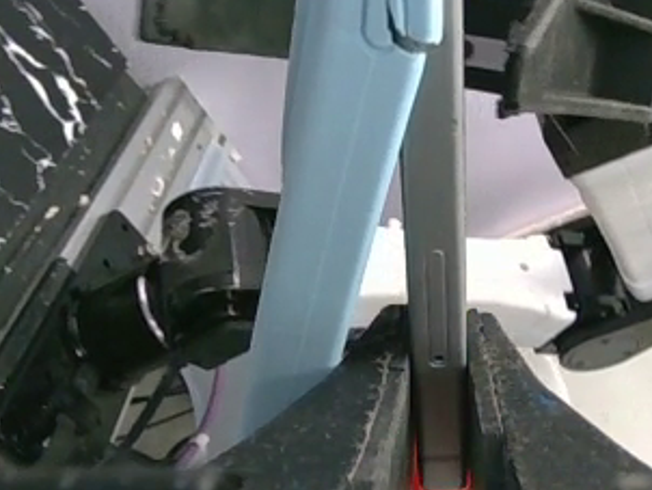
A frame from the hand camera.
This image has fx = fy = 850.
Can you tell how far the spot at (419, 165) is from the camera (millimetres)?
roughly 110 millimetres
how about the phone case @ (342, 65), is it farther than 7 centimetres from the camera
yes
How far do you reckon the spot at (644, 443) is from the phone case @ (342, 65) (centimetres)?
roughly 256.9 centimetres
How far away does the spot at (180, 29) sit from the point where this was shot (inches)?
roughly 7.4 inches
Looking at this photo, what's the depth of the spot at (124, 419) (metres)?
roughly 0.540 metres
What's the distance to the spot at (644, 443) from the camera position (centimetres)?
roughly 240.9 centimetres
